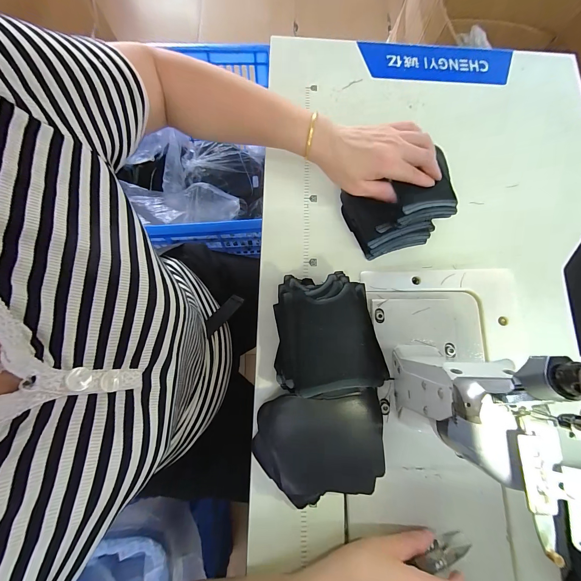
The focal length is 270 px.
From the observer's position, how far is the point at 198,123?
1.074 feet

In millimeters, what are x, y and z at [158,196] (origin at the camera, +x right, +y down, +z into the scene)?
(-336, -240, 696)

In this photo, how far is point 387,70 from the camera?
473 mm

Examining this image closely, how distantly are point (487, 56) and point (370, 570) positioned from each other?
0.761m

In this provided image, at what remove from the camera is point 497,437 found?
0.174 m

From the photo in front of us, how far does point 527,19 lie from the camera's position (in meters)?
1.007

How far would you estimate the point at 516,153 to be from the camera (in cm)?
42.4

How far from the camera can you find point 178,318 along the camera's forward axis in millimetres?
252

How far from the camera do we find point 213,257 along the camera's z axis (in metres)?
0.530

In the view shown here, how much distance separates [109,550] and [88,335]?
1.592 ft

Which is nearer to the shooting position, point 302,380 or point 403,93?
point 302,380

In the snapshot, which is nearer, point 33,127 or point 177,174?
point 33,127

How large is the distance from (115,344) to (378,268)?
0.323 m

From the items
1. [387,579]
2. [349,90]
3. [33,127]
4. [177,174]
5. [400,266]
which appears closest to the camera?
[33,127]

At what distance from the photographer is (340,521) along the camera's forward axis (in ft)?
1.045

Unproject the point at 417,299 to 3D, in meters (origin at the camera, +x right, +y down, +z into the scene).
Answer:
(0.170, 0.011, 0.365)

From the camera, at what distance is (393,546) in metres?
0.285

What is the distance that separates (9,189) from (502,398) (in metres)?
0.337

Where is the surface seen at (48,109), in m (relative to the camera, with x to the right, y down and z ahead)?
(-0.166, -0.124, 0.188)

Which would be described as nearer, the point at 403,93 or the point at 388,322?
the point at 388,322

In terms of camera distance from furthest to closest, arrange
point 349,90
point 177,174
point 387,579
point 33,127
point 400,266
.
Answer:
point 177,174, point 349,90, point 400,266, point 387,579, point 33,127

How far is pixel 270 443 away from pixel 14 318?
27.5cm

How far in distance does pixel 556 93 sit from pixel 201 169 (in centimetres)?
77.5
